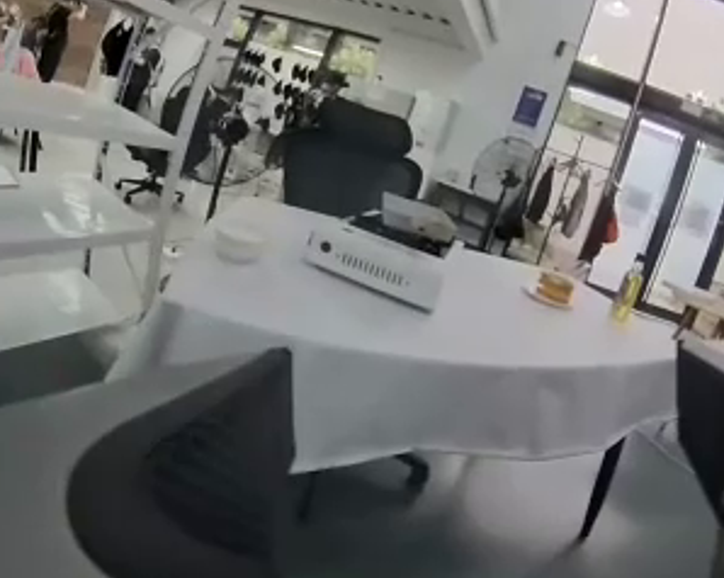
How far is the spot at (292, 35) from where the picture was taken (m)? Use a full sentence.
=> From the lens, the spot at (292, 35) is about 4.62 m away.
dist the spot at (569, 71) to the spot at (433, 355) (m)? Use a full sentence.
=> The spot at (569, 71) and the spot at (433, 355) are 4.27 m apart.
distance camera the spot at (569, 71)
Use m. Use a full sentence.
=> The camera depth at the spot at (569, 71) is 3.18 m.
Order the spot at (402, 193) and the spot at (705, 193) by distance to the camera: which is closest? Use a full sentence.
=> Of the spot at (402, 193) and the spot at (705, 193), the one in front from the camera's view is the spot at (402, 193).
